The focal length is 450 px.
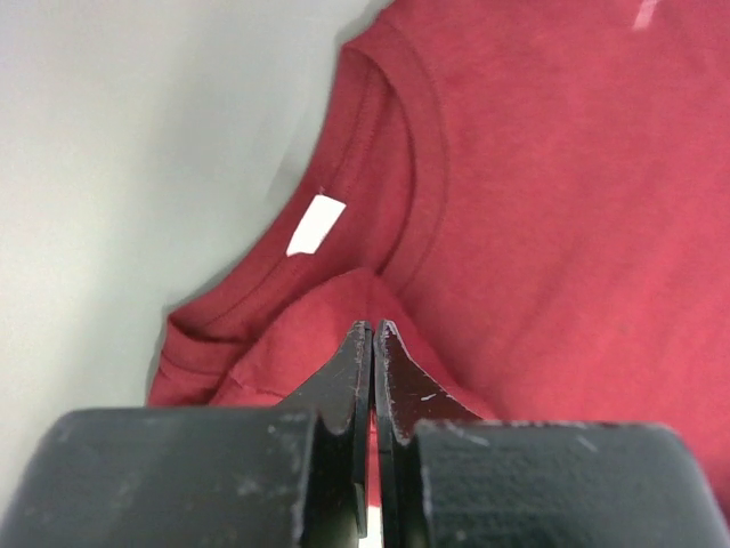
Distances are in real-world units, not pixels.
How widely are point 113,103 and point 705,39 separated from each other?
322 millimetres

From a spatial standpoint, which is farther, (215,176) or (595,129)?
(595,129)

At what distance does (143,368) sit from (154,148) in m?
0.116

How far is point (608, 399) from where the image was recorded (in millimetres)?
345

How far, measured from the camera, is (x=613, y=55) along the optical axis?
0.811 feet

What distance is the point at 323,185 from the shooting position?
229mm

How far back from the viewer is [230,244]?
228 millimetres

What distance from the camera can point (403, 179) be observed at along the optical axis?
0.240 metres

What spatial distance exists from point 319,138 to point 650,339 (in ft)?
0.942

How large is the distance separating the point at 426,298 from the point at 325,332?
68 mm

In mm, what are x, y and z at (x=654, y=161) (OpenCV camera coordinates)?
(179, -72, 279)

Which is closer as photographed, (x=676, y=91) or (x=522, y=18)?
(x=522, y=18)

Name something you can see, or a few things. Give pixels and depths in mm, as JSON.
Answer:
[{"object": "maroon t-shirt", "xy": [548, 171], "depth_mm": 261}]

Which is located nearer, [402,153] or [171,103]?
[171,103]

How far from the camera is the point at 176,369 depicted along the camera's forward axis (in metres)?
0.241

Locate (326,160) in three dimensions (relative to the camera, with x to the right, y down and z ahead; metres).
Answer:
(-0.022, -0.058, 0.225)

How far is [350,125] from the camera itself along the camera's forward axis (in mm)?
222

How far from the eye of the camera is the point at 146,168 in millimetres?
206
